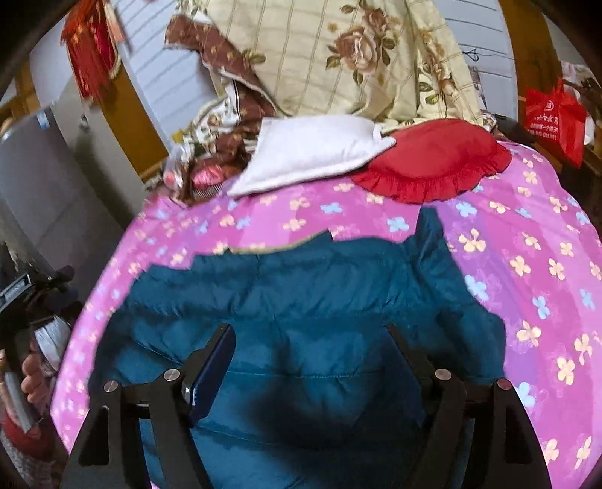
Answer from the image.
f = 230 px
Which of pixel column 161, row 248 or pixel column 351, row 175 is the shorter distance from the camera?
pixel column 351, row 175
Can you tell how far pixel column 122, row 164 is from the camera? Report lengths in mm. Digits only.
1071
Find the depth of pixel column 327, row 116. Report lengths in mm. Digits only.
593
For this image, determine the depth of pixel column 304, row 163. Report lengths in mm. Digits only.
513
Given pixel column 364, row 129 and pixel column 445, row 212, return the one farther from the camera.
pixel column 364, row 129
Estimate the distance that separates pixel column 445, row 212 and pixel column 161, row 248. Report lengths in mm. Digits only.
693
